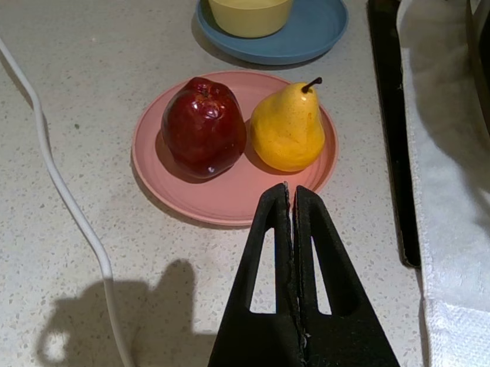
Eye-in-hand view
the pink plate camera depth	13.4 inches
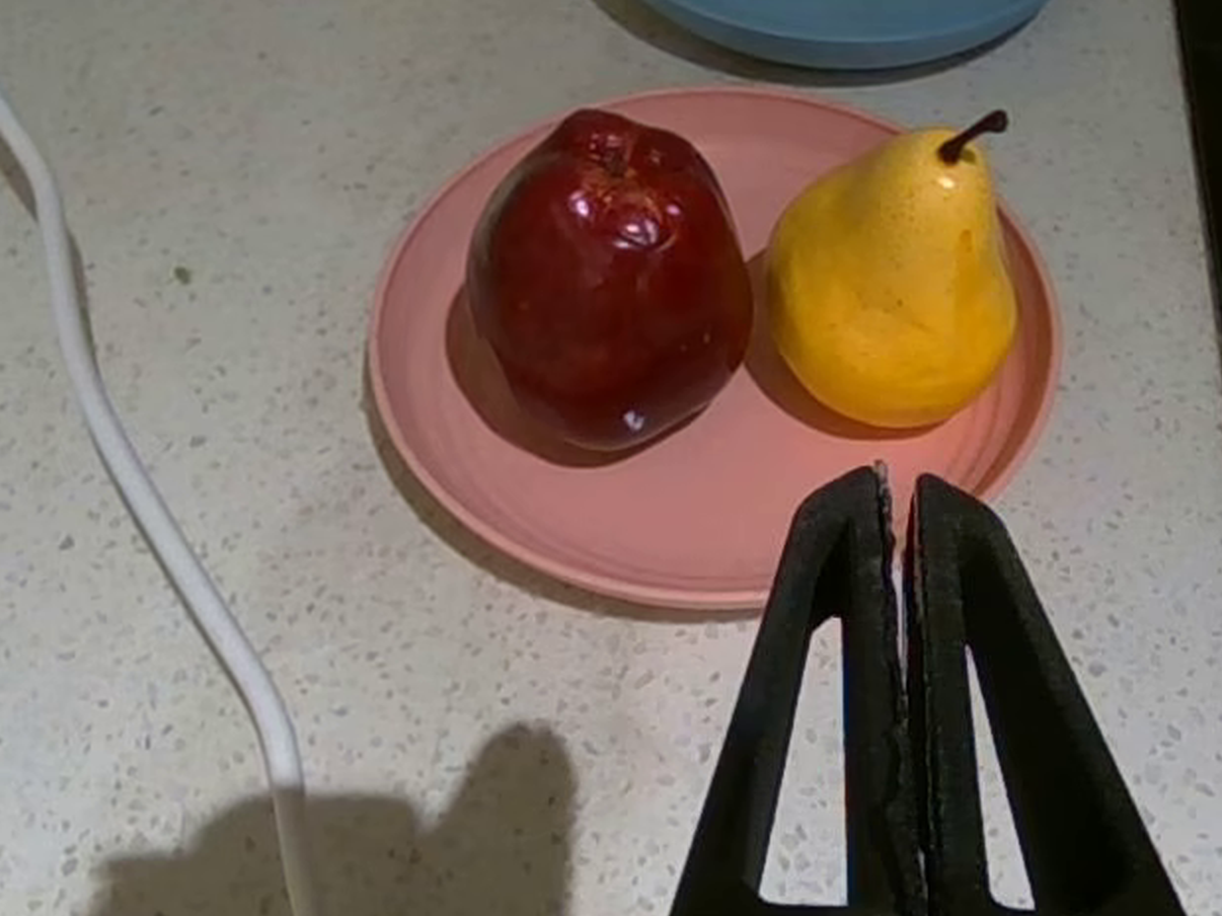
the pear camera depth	12.7 inches
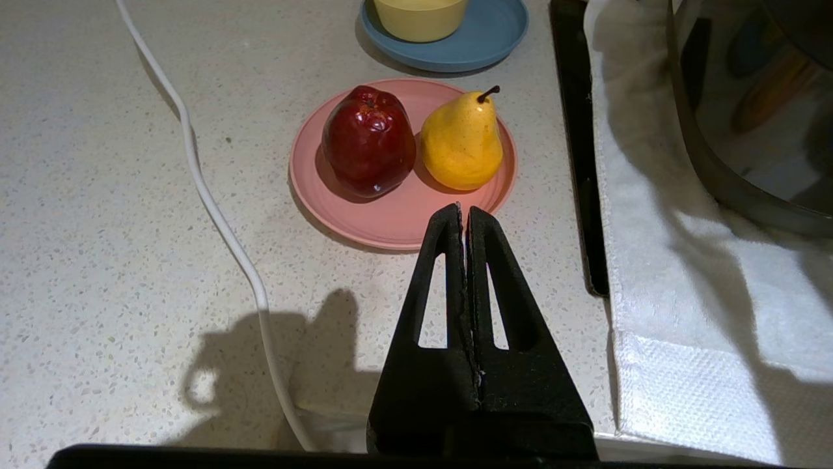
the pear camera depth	12.8 inches
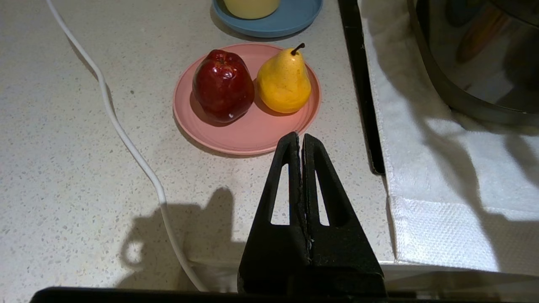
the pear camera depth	12.6 inches
